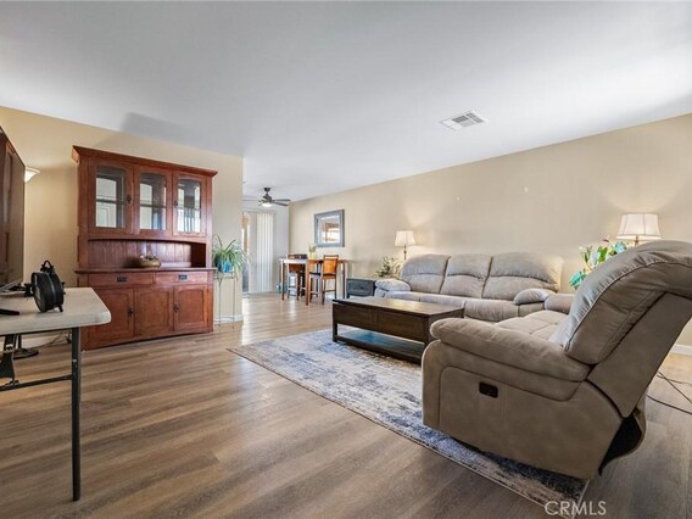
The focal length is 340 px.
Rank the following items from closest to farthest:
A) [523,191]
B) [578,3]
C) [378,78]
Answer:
[578,3], [378,78], [523,191]

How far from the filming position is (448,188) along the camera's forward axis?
5414mm

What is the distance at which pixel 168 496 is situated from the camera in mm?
1332

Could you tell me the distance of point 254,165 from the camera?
5.25 metres

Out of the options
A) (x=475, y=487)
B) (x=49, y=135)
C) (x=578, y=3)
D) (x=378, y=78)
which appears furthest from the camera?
(x=49, y=135)

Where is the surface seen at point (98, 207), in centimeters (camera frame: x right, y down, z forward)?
(-260, -54, 347)

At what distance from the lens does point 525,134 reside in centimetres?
398

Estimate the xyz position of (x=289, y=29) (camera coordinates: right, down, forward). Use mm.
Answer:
(-365, -1464, 2151)

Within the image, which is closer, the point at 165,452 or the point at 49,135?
the point at 165,452

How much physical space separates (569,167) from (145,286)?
512 centimetres

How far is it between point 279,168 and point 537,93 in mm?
3695

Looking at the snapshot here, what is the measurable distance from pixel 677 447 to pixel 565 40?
8.06 ft

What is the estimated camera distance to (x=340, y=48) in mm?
2336

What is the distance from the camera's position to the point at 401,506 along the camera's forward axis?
1.32 metres

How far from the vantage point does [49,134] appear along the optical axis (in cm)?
345

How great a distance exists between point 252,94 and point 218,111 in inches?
21.2

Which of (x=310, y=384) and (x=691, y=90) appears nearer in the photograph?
(x=310, y=384)

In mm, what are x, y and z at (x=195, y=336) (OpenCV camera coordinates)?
(-1744, 893, 3861)

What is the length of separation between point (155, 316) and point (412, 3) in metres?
3.64

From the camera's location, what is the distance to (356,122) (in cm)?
362

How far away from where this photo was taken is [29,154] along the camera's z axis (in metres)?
3.36

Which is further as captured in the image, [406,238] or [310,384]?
[406,238]

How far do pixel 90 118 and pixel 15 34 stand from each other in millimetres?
1415
